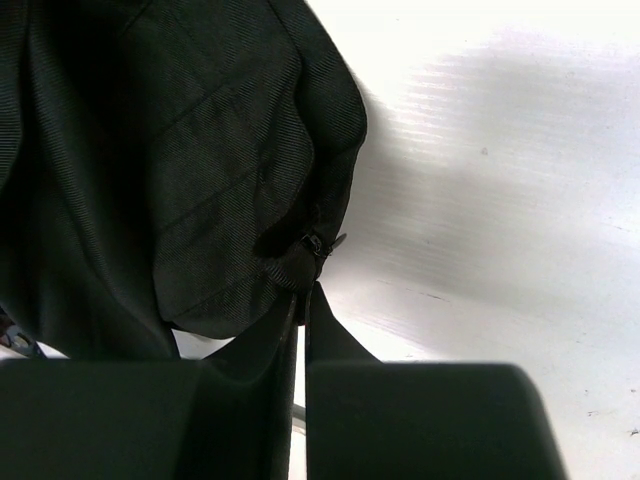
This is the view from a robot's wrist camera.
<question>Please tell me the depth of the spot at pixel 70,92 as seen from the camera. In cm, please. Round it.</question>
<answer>approximately 18 cm</answer>
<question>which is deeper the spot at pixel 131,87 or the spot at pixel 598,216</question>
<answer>the spot at pixel 131,87</answer>
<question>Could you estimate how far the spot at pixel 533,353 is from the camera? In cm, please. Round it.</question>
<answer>approximately 20 cm</answer>
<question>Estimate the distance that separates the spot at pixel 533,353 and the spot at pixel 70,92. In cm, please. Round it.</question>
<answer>approximately 26 cm</answer>
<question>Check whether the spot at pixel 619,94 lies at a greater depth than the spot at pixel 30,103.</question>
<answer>no</answer>
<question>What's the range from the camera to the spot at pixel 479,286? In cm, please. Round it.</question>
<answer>approximately 19 cm</answer>
